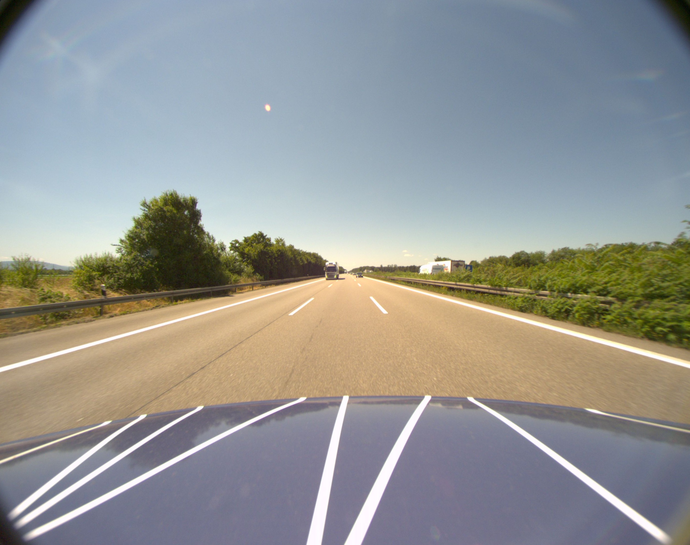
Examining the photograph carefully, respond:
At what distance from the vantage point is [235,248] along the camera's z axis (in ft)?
113

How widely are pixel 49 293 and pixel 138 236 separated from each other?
657 cm

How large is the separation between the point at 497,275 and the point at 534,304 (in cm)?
453

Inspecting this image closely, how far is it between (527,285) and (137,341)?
1224 cm

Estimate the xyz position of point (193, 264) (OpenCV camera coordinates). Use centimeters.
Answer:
(-1325, -88, 2099)

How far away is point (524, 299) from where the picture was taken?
26.8ft

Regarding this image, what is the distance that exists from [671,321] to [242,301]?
16841 millimetres

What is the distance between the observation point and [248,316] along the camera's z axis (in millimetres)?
9633

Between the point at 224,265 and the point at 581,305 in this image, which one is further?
the point at 224,265

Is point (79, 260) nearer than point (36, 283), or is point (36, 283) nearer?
point (36, 283)

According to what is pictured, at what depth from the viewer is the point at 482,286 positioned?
11731mm

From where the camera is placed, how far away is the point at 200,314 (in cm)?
1066

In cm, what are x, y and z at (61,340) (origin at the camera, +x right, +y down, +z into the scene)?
(-791, 182, 674)

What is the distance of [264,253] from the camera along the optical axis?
36.7 m

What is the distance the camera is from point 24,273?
38.9ft

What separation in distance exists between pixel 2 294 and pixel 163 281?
8870 millimetres

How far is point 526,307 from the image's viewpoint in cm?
812

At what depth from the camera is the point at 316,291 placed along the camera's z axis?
2103cm

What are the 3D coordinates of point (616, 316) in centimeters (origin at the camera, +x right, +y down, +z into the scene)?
(623, 96, 560)

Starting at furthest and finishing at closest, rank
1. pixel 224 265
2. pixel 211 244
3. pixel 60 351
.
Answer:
pixel 224 265 → pixel 211 244 → pixel 60 351

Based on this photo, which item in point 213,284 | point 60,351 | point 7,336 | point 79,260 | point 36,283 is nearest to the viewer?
point 60,351

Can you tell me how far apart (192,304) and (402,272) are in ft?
86.9
